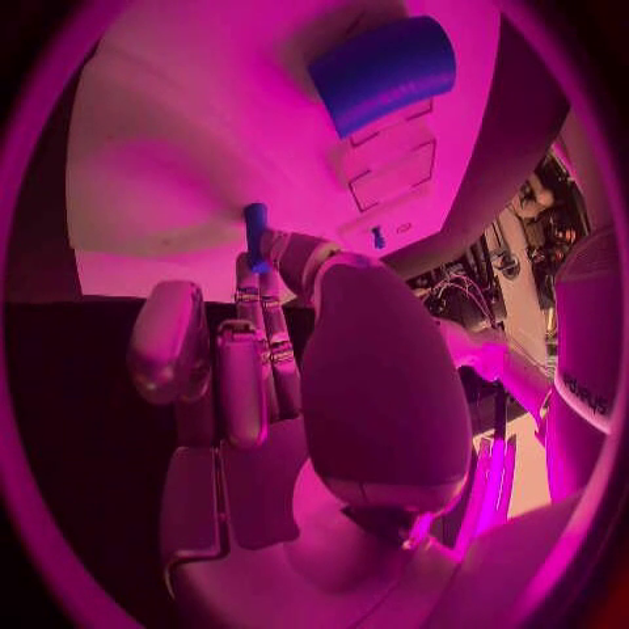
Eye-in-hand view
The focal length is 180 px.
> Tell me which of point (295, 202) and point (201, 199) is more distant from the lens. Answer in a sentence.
Between point (295, 202) and point (201, 199), the one lying at greater depth is point (295, 202).
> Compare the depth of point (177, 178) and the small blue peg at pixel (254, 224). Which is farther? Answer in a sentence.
Of point (177, 178) and the small blue peg at pixel (254, 224), the one sitting further away is the small blue peg at pixel (254, 224).
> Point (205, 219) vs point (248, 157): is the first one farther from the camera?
Yep
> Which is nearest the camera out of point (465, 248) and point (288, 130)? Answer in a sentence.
Looking at point (465, 248) and point (288, 130), the camera sits closer to point (288, 130).
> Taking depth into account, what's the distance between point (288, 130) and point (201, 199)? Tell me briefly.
Point (288, 130) and point (201, 199) are 0.07 m apart.
